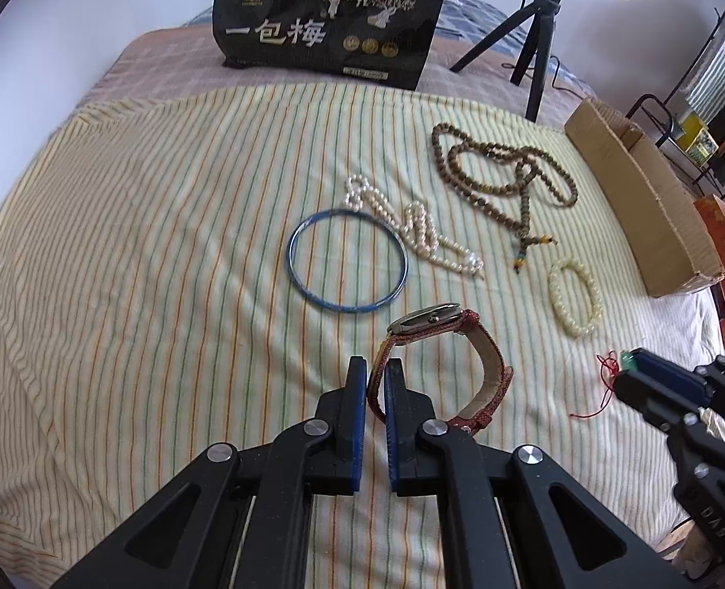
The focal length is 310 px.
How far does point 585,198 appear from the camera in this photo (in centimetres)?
24.6

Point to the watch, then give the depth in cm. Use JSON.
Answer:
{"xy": [442, 363], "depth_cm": 16.1}

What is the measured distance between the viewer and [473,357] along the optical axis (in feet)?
0.541

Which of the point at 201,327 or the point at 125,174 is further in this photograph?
the point at 125,174

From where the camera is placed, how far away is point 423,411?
0.086m

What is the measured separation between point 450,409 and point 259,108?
270mm

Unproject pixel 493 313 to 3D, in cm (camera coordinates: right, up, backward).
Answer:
(8.0, -1.2, -17.7)

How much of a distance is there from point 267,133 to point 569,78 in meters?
0.795

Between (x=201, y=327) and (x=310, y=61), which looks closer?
(x=201, y=327)

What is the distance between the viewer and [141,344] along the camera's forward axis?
0.139m

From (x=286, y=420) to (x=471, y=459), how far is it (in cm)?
10.2

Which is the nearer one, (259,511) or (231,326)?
(259,511)

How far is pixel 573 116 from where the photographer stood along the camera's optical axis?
0.910ft

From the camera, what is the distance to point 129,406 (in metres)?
0.124

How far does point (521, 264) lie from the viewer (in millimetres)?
193

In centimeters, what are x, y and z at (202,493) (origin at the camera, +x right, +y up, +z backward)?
(-3.6, -4.4, -5.1)

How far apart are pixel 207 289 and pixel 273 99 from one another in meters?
0.186

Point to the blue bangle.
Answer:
(348, 261)

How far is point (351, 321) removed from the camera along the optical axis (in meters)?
0.163
